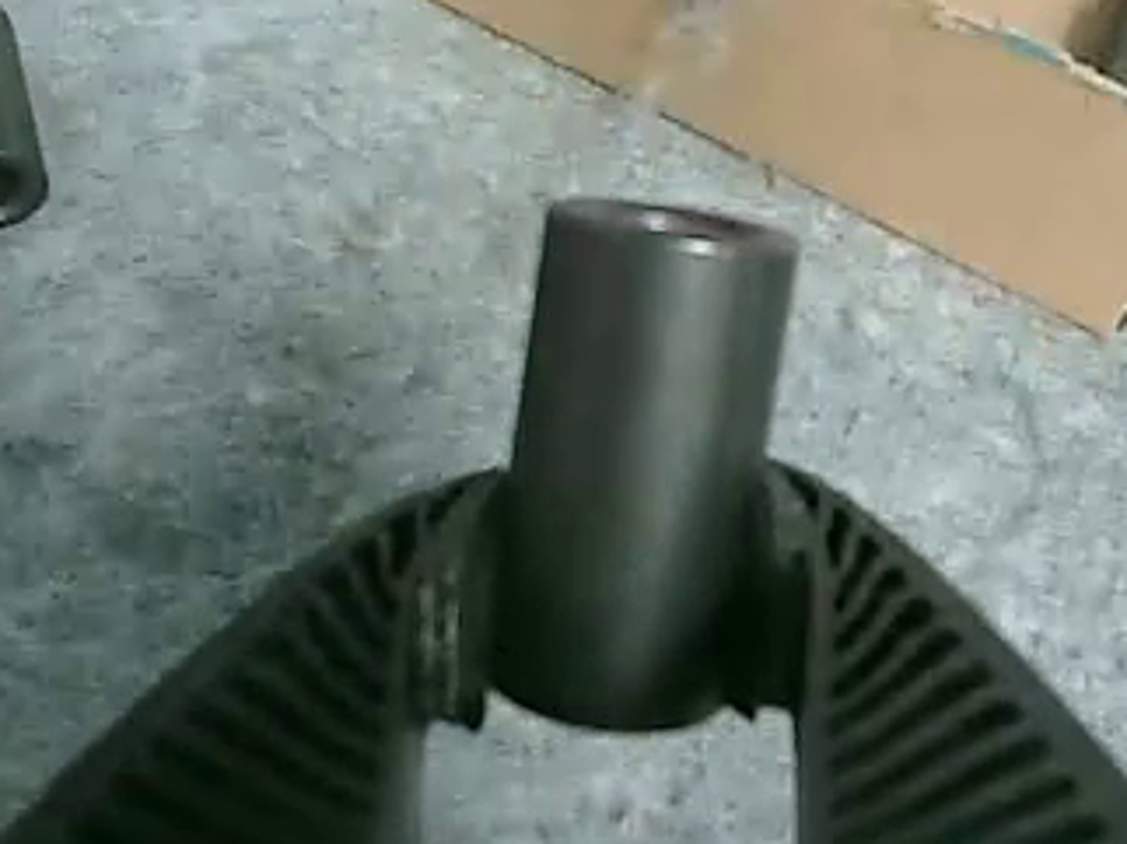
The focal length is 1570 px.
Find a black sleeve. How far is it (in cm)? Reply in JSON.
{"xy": [649, 383], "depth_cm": 10.8}
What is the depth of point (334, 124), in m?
0.260
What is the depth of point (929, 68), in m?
0.250
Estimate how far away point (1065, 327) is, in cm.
27.4
